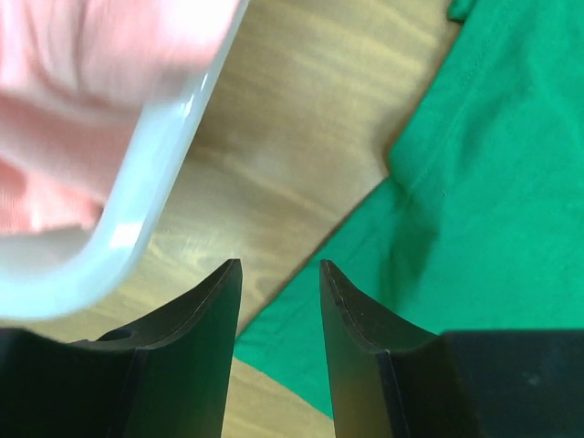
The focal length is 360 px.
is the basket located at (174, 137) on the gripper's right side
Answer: No.
